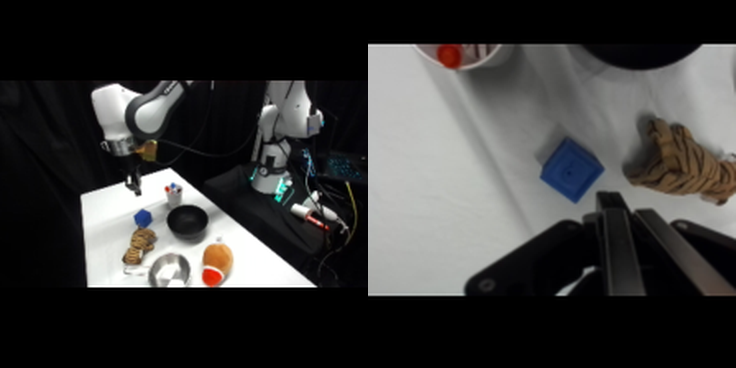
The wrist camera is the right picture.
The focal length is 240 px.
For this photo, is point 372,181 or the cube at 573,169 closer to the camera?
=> The cube at 573,169 is nearer the lens.
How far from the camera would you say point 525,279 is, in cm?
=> That's 8.4 centimeters.
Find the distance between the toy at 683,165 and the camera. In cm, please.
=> 25.0 centimeters.
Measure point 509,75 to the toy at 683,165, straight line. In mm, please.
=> Roughly 229 millimeters in a straight line.
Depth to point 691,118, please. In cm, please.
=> Point 691,118 sits about 30.7 centimeters away.
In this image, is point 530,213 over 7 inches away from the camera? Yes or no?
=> yes
